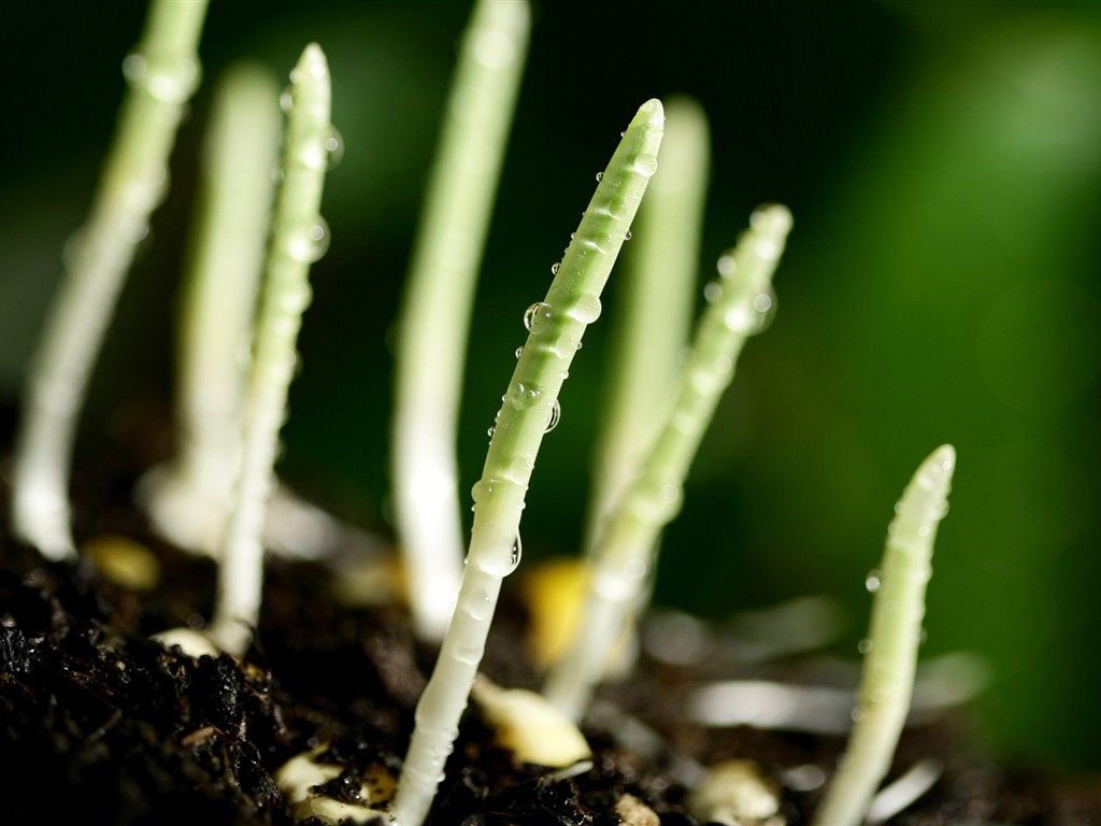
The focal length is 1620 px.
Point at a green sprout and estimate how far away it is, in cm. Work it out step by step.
Location: (275, 344)
Edge pixels: (231, 652), (319, 48)
Size in pixels = √((319 - 231)² + (652 - 48)²) = 610 px
Actual size ≈ 2.9 cm
Depth = focal length × actual size / size in pixels = 1620 × 2.9 / 610 = 7.7 cm
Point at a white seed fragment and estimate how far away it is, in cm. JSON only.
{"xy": [531, 726], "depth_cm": 7.8}
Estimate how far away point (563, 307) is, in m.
0.07
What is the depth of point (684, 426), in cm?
8.2
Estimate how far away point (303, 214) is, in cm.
7.6
